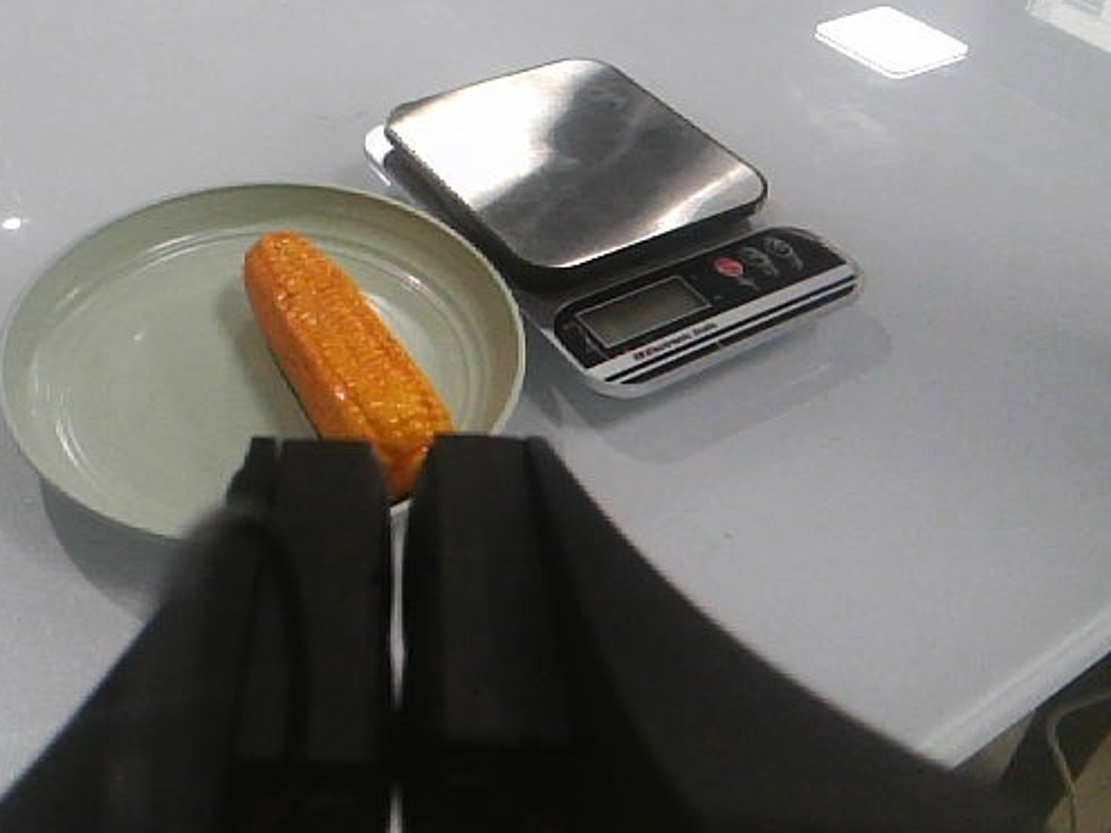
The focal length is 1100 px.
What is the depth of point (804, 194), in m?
0.56
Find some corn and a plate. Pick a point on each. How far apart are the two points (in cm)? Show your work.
Corn: pixel (360, 385), depth ~ 37.7 cm
Plate: pixel (140, 380), depth ~ 42.6 cm
Difference across the image ~ 8.7 cm
Depth difference = 42.6 - 37.7 = 4.9 cm
Total distance = sqrt(difference across the image**2 + depth difference**2) = sqrt(8.7**2 + 4.9**2) = 10.0 cm
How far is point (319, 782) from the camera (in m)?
0.07
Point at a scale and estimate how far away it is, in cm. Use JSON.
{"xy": [604, 205], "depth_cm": 47.9}
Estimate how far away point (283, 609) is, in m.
0.09
